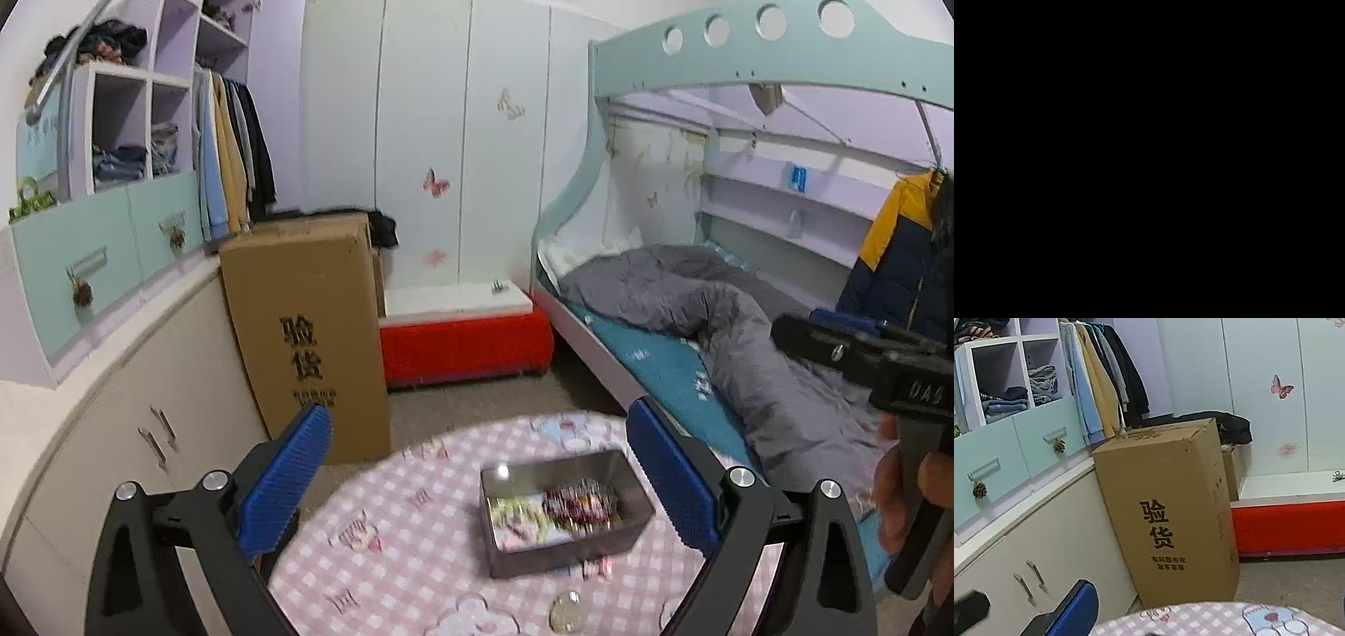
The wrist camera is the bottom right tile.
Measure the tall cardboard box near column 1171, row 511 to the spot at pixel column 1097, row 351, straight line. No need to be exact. 827 millimetres
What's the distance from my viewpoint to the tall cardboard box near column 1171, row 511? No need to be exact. 1162 millimetres
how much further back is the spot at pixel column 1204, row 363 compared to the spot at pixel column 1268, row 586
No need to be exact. 237 millimetres
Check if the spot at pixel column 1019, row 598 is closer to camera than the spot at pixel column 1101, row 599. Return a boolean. true
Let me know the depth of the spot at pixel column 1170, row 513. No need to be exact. 1166 millimetres
